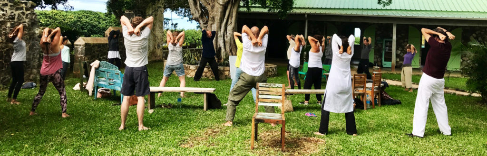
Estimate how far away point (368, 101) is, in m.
9.133
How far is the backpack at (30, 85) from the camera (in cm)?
1075.8
